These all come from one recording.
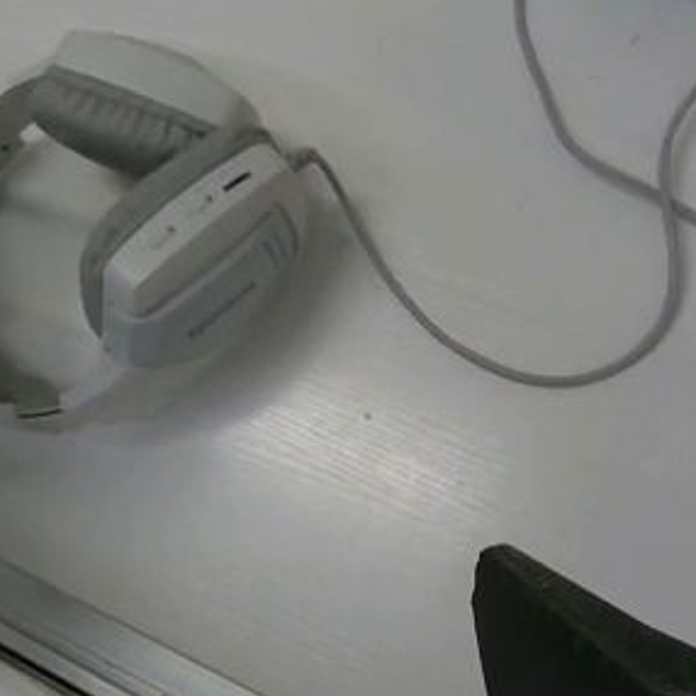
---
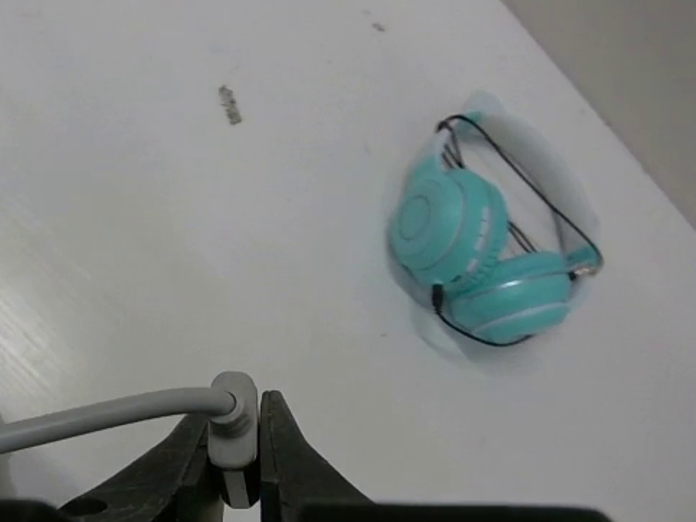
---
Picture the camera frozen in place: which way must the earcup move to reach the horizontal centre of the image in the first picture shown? Right
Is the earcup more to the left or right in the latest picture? Right
